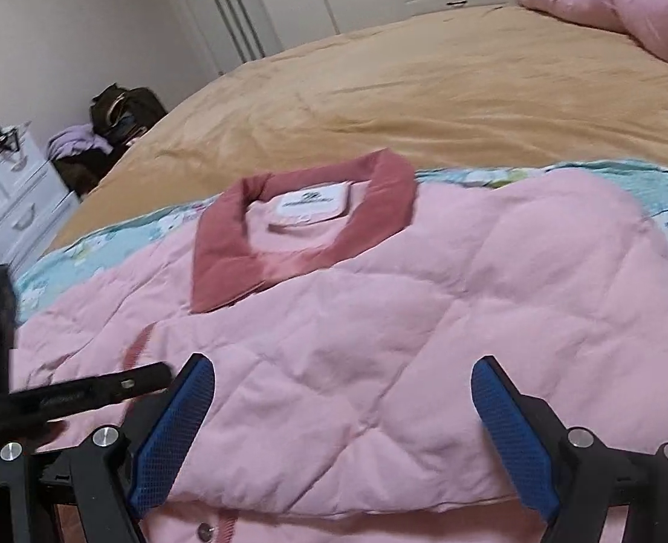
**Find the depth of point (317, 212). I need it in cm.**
Point (317, 212) sits 37.2 cm from the camera.

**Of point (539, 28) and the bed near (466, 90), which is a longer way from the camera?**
Between point (539, 28) and the bed near (466, 90), the more distant from the lens is point (539, 28).

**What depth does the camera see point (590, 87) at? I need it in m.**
The camera is separated from point (590, 87) by 0.449 m.

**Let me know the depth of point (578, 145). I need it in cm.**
In this image, the depth of point (578, 145) is roughly 34.8 cm.

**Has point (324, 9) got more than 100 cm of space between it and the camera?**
yes

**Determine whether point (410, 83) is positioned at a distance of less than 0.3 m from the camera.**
no

